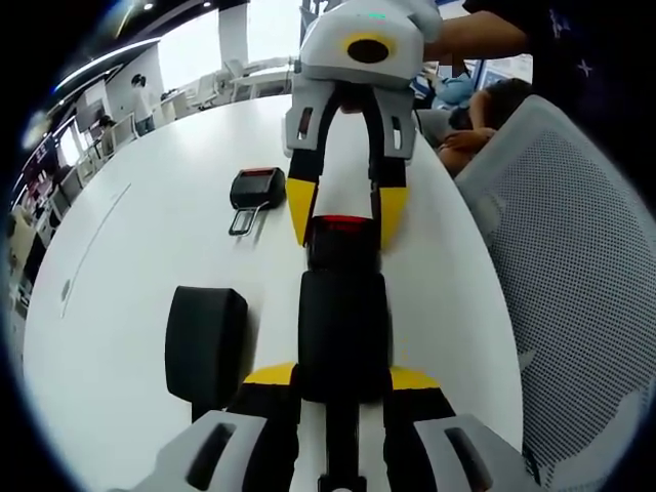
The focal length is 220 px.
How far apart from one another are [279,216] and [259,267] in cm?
5.7

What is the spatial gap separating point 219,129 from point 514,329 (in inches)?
22.83

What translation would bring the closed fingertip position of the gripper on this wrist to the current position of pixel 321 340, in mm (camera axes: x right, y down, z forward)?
(-12, -18, -10)

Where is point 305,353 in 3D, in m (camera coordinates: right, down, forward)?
(-0.017, 0.047, 0.103)

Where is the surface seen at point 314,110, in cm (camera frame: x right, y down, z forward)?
(-1.8, -11.2, 13.2)

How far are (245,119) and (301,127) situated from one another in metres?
0.36

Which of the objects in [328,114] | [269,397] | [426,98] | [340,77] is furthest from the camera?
[426,98]

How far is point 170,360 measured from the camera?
0.311 ft

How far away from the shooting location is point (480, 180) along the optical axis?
0.22 metres

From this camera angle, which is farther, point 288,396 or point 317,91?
point 317,91

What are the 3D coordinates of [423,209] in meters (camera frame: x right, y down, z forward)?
(0.089, -0.054, 0.210)

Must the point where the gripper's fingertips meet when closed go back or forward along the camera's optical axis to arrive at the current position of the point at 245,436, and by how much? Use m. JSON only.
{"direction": "back", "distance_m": 0.069}

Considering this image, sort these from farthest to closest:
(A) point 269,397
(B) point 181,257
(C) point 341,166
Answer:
(C) point 341,166 → (B) point 181,257 → (A) point 269,397

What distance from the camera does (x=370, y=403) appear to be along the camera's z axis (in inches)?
4.50

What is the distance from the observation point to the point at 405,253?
0.18 meters

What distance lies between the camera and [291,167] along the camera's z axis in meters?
0.14

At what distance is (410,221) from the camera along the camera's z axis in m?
0.20

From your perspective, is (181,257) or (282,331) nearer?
(282,331)

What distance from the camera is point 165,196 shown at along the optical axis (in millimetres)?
224

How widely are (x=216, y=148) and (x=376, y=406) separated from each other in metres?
0.41

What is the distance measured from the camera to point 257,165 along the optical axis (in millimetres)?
251

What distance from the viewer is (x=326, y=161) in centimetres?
25.4

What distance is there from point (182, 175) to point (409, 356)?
0.37m

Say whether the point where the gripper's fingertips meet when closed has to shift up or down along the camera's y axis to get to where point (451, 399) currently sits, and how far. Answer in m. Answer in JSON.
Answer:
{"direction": "down", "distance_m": 0.036}

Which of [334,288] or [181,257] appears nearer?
[334,288]

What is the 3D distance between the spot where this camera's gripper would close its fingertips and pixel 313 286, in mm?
48

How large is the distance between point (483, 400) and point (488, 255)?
0.14 m
